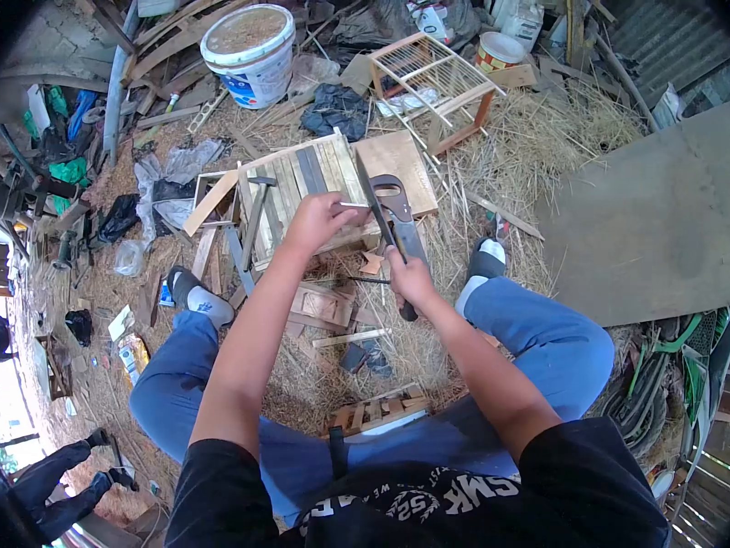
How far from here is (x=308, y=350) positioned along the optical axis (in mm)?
807

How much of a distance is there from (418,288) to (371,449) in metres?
0.295

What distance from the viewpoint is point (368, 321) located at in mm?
798

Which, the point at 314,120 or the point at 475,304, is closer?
the point at 475,304

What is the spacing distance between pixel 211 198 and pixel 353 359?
0.667 metres

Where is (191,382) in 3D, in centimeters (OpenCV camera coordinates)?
(-31.4, 19.2, 40.5)

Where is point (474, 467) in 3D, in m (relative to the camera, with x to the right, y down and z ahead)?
(0.173, 0.309, 0.345)

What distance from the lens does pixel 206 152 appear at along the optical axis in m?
0.858

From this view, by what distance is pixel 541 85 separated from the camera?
77.2 centimetres

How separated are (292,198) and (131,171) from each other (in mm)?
901

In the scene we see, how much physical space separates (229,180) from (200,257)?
0.281m

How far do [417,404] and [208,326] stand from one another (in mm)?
545

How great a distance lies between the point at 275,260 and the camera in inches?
16.47

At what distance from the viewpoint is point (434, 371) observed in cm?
78.5

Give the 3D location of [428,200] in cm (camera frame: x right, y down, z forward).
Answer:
(18.0, -21.1, 77.3)

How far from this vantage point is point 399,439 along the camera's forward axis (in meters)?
0.423

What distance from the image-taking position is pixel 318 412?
783 millimetres

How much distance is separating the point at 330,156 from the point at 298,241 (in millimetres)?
295

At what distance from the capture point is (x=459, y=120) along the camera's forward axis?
802mm

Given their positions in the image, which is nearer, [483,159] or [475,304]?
[475,304]
